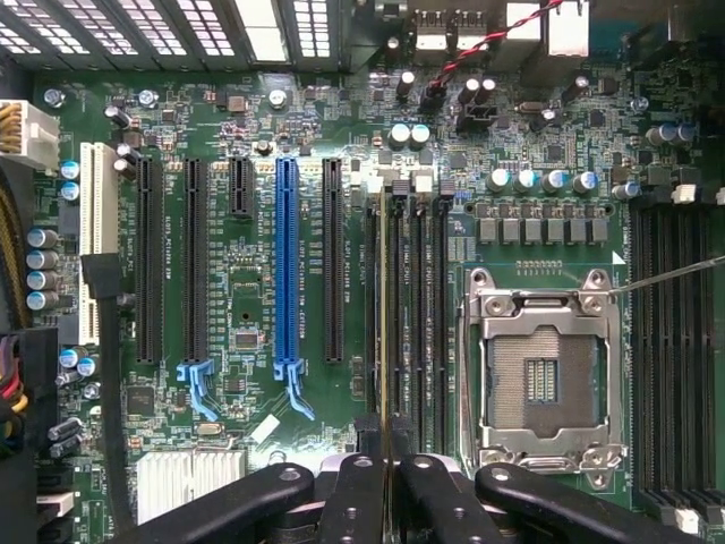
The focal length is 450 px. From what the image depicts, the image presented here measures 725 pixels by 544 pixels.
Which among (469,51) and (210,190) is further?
(210,190)

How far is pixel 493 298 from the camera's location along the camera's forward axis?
0.202 meters

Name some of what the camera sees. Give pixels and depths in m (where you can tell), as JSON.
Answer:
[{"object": "ram", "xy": [384, 317]}, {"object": "motherboard", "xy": [248, 283], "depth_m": 0.202}, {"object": "CPU socket", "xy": [544, 374], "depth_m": 0.203}]

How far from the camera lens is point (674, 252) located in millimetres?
206

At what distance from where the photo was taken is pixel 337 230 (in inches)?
7.89

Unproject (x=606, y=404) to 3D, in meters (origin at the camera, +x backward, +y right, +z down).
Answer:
(-0.204, 0.113, 0.058)

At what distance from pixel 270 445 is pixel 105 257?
107 mm

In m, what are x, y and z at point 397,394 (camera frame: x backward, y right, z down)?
(-0.201, 0.016, 0.053)

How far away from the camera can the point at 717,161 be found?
21.1cm

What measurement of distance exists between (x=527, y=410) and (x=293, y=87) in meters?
0.182

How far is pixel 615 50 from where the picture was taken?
20.7cm

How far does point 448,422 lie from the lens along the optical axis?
202mm

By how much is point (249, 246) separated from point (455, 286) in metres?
0.095

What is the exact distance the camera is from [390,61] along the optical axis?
20.4cm

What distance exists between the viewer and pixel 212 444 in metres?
0.199

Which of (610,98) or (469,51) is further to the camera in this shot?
(610,98)

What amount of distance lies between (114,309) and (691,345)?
0.851ft
